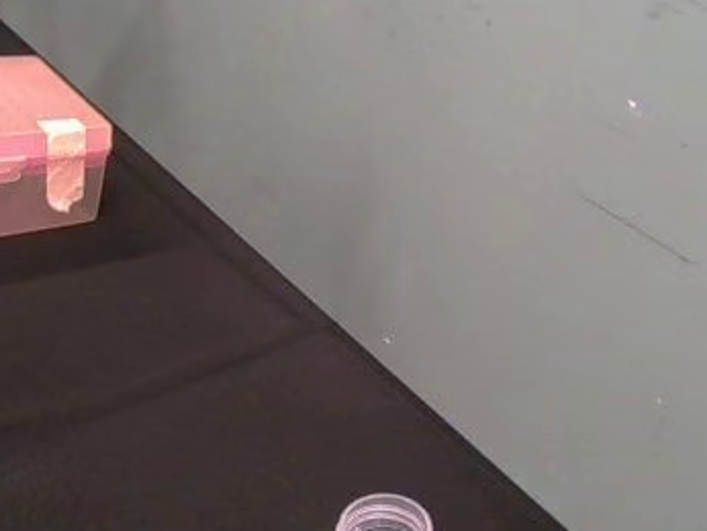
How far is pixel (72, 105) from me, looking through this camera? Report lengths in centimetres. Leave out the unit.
39.0

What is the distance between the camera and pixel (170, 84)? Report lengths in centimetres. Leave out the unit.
104.8

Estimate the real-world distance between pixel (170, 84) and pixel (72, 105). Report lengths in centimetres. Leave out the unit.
68.4

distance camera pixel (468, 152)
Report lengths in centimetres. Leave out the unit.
75.6

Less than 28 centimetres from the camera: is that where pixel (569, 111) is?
Nope

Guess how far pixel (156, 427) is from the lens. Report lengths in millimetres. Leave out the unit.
316

